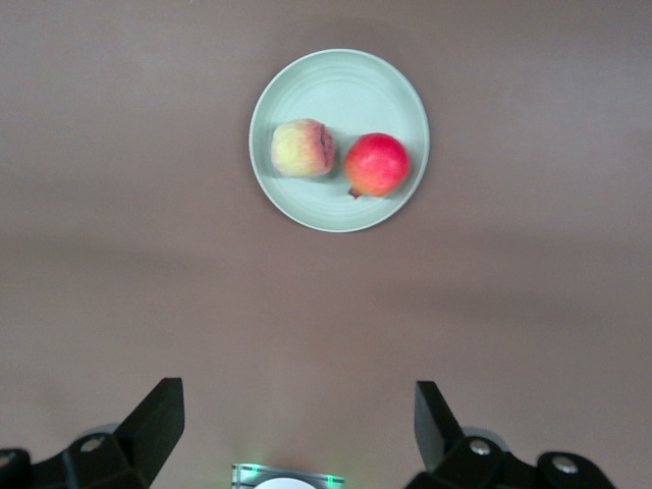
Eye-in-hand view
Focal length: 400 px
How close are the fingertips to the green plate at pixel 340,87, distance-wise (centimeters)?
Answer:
42.8 cm
